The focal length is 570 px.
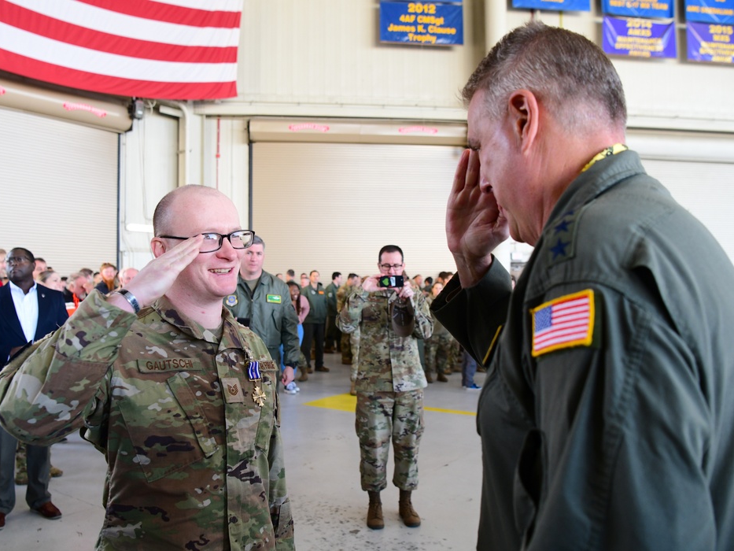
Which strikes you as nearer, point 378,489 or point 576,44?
point 576,44

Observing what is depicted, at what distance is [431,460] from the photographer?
17.6ft

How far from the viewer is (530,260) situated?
0.87 metres

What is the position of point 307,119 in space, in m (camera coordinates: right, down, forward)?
(-1.27, -3.31, 12.12)

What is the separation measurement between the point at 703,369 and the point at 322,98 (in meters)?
12.1

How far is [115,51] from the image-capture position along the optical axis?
1001 centimetres

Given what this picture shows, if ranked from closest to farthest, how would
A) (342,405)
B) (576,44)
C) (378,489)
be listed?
(576,44) → (378,489) → (342,405)

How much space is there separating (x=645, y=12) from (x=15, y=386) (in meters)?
14.3

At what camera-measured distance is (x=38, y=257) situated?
9911 mm

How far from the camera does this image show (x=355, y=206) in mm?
12737

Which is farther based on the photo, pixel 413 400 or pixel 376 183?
pixel 376 183

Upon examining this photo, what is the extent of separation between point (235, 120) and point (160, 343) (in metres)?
11.0

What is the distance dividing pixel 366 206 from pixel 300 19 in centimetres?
416

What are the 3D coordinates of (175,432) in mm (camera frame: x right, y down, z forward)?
(-549, 449, 1640)

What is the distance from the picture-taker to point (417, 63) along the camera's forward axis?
12327mm

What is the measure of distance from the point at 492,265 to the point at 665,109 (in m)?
13.5

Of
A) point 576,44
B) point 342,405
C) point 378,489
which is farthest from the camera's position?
point 342,405

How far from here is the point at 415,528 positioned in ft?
12.9

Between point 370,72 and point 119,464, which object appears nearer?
point 119,464

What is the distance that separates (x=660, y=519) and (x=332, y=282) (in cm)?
1189

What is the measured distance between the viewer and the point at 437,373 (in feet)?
35.0

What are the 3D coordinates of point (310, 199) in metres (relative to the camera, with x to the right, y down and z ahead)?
(-1.24, -1.66, 12.54)

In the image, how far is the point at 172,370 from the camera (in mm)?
1706
